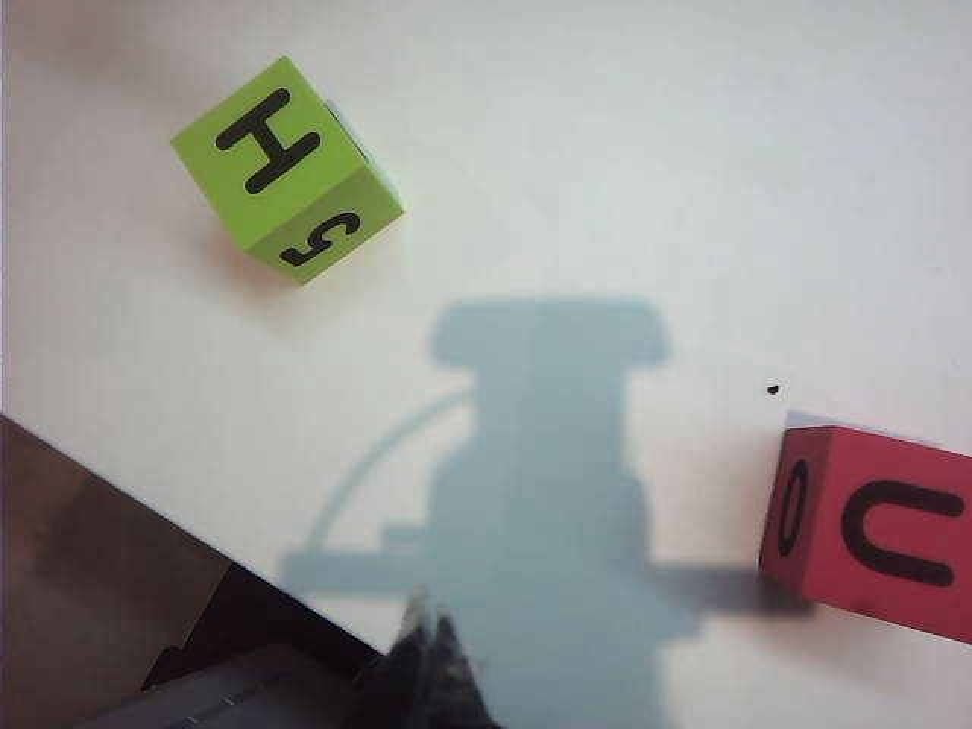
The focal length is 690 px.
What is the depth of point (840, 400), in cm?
24.7
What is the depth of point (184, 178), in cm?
29.3
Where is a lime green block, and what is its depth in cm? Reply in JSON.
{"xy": [281, 167], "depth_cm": 23.3}
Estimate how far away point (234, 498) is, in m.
0.272
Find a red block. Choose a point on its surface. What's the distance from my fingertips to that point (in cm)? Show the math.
Where the fingertips would meet: pixel (430, 631), depth ≈ 9.6 cm
Red block: pixel (874, 532), depth ≈ 19.5 cm
Forward = object depth − fingertip depth = 19.5 − 9.6 = 9.9 cm
Right of the fingertips ≈ 11.5 cm
Down from the fingertips ≈ 1.1 cm
Distance = √(forward² + right² + down²) = √(9.9² + 11.5² + 1.1²) = 15.2 cm
